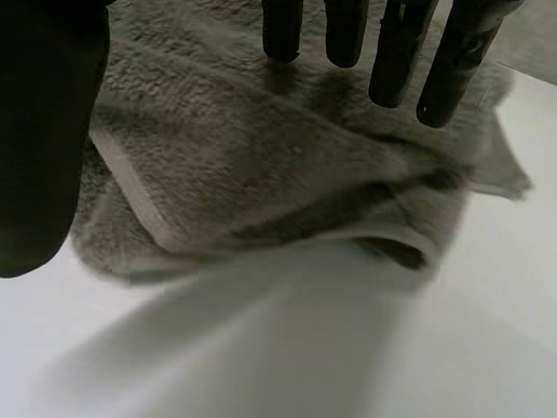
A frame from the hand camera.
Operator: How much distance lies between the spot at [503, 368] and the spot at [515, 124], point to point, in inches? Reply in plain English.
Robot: Straight line: 12.2 inches.
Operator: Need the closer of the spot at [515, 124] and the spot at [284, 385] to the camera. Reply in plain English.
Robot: Should be the spot at [284, 385].
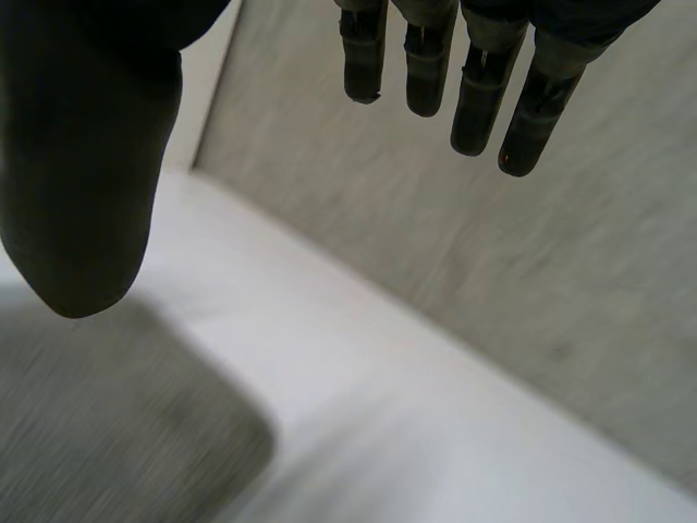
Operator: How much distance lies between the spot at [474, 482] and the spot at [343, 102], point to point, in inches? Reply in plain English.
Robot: Straight line: 23.3 inches.
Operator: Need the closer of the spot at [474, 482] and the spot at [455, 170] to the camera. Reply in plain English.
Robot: Should be the spot at [474, 482].
